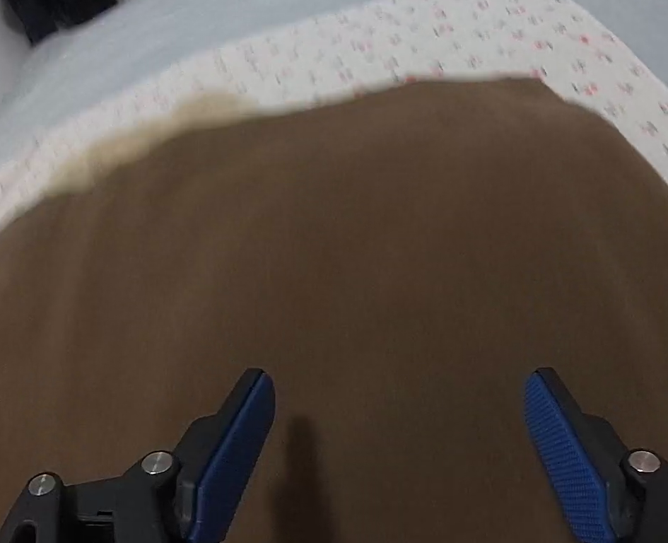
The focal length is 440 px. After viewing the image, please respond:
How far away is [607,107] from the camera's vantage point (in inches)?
8.99

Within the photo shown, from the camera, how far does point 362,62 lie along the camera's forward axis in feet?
1.126

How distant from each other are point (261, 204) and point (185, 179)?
6.6 cm

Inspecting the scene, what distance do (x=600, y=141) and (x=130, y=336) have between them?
0.219 meters

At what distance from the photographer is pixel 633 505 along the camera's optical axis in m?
0.055

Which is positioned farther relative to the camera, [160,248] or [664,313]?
[160,248]

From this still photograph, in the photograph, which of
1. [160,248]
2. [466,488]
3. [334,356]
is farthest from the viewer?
[160,248]

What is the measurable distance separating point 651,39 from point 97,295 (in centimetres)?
43.9

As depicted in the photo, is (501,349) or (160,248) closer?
(501,349)

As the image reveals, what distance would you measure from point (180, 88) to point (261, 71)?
11.4 cm

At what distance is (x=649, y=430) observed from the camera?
0.302ft

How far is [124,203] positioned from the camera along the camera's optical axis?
23.7cm

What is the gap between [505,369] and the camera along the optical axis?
0.120 metres

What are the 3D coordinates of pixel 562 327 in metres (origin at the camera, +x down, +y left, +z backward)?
(0.017, -0.069, -0.120)

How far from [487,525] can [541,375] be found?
0.044 metres

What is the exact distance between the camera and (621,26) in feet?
0.911

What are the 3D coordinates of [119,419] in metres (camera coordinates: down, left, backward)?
(0.059, 0.089, -0.156)

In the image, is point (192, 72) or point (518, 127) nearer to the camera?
point (518, 127)

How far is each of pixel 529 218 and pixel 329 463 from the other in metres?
0.107

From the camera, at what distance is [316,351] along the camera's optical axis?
0.145m

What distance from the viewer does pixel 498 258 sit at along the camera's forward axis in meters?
0.140

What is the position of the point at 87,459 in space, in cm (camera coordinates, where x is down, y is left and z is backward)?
(7.8, 10.7, -15.1)

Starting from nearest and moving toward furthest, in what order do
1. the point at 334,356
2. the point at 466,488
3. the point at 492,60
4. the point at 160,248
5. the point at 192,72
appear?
1. the point at 466,488
2. the point at 334,356
3. the point at 160,248
4. the point at 492,60
5. the point at 192,72
